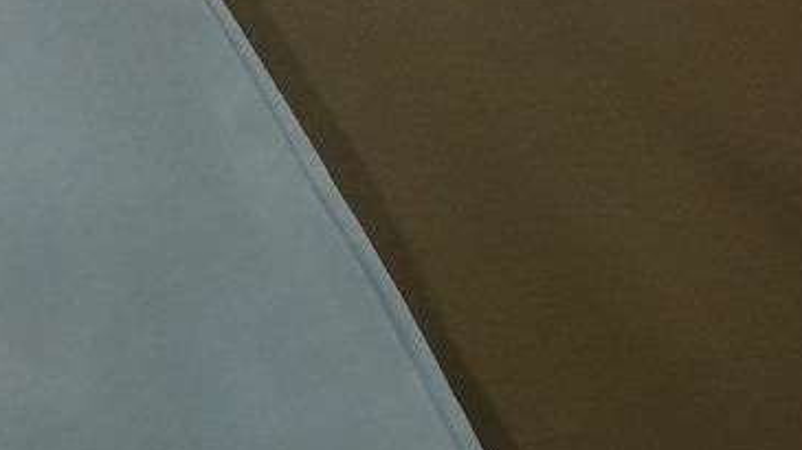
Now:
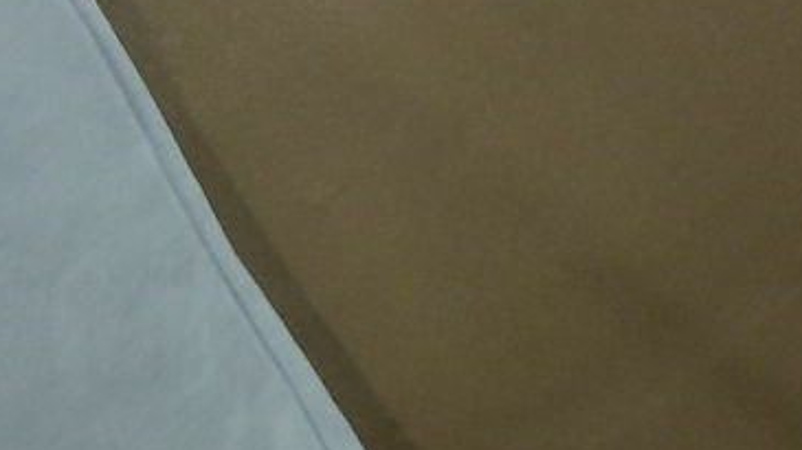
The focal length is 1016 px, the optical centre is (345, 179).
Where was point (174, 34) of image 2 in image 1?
[436, 263]
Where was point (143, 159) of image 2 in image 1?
[412, 386]
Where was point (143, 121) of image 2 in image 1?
[411, 350]
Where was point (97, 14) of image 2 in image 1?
[364, 240]
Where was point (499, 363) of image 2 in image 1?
out of view
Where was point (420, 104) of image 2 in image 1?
[671, 348]
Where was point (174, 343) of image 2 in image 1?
out of view
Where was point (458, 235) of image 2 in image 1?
out of view
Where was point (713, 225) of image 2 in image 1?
out of view
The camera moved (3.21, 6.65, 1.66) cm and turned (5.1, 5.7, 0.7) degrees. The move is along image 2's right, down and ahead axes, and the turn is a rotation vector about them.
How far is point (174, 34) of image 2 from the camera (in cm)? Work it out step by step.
Match in image 1: (436, 263)
Lens distortion: small
Without the rotation = (436, 263) rotated by (-5.1, -5.7, -0.7) degrees = (337, 354)
Shift in y = 354 - 34 = 320 px
Pixels from centre = 354 - 179 = 175 px
Depth = (focal length * move down - pixels from centre * move ahead) / shift = (1016 * 6.65 - 175 * 1.66) / 320 = (6756.4 - 290.5) / 320 = 6465.9 / 320 = 20.2 cm
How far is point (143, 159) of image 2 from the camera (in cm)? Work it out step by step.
Match in image 1: (412, 386)
Lens distortion: small
Without the rotation = (412, 386) rotated by (-5.1, -5.7, -0.7) degrees = (314, 482)
Shift in y = 482 - 159 = 323 px
Pixels from centre = 482 - 179 = 303 px
Depth = (focal length * move down - pixels from centre * move ahead) / shift = (1016 * 6.65 - 303 * 1.66) / 323 = (6756.4 - 502.98) / 323 = 6253.42 / 323 = 19.4 cm
